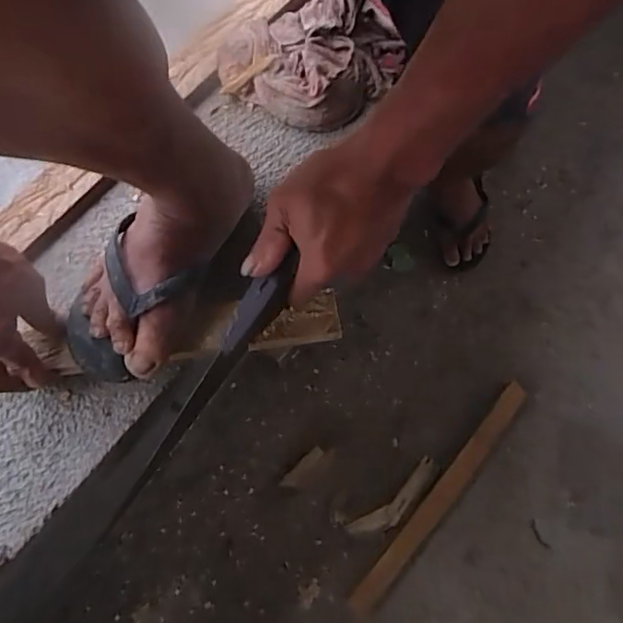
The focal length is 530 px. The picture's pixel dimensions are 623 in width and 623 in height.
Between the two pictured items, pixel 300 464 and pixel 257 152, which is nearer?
pixel 257 152

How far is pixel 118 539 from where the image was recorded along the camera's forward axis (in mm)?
862

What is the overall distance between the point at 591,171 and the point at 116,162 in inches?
43.03

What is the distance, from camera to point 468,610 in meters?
0.807

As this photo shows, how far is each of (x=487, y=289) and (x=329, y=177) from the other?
75.6 centimetres

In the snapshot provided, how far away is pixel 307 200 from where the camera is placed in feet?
1.088

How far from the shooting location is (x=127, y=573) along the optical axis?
846 millimetres

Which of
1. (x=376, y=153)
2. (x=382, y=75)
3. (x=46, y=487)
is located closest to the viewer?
(x=376, y=153)

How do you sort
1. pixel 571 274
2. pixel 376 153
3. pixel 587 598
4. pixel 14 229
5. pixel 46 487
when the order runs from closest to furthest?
pixel 376 153, pixel 46 487, pixel 14 229, pixel 587 598, pixel 571 274

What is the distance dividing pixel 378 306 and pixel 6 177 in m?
0.653

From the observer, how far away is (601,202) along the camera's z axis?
1107mm

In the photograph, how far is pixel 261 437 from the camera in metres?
0.915

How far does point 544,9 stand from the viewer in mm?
259

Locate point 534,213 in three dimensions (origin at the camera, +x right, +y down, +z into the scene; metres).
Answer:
(0.459, -0.201, 1.080)

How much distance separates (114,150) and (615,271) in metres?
1.019

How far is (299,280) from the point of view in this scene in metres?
0.362

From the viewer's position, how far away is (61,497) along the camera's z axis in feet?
1.427

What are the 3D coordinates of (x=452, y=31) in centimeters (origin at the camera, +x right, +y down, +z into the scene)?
(7.6, -15.0, 28.2)

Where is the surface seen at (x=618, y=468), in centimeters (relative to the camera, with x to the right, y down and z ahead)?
(51.2, 26.2, 87.8)

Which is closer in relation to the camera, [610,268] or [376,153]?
[376,153]

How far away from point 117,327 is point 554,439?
777 millimetres

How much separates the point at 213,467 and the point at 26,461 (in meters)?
0.477
